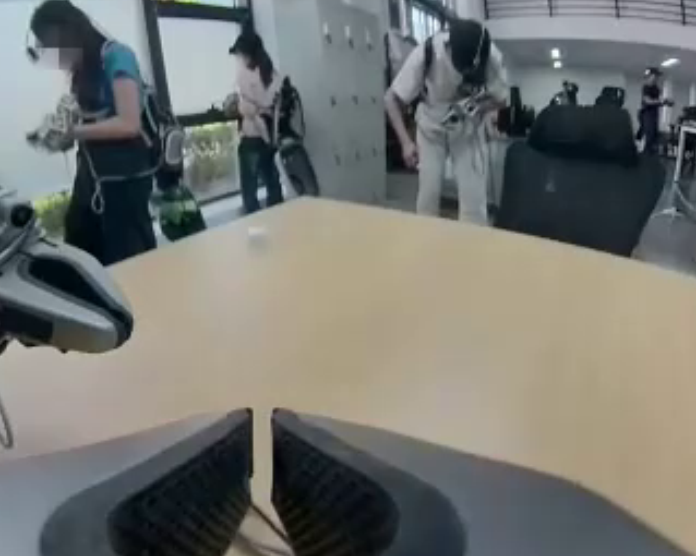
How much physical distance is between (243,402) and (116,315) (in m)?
0.162

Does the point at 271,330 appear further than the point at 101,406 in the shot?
Yes

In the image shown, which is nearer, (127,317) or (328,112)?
(127,317)

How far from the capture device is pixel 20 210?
16.5cm

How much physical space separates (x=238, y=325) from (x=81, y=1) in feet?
7.710

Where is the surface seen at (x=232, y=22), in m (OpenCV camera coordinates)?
(-0.810, -2.024, 2.055)

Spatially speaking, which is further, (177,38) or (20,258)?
(177,38)

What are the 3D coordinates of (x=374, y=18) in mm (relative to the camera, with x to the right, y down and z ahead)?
(337, -2176, 2391)

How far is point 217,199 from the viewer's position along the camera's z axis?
250.3cm

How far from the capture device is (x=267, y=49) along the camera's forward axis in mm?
2209

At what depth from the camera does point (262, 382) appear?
33.0 cm

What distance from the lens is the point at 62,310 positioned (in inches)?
6.06

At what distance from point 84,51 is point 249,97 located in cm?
125.4

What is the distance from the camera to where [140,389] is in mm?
305

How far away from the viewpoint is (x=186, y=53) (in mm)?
1855

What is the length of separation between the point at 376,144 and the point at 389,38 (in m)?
1.288

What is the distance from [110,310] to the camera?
18.7 cm

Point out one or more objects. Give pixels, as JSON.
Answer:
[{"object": "glasses", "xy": [256, 535]}]
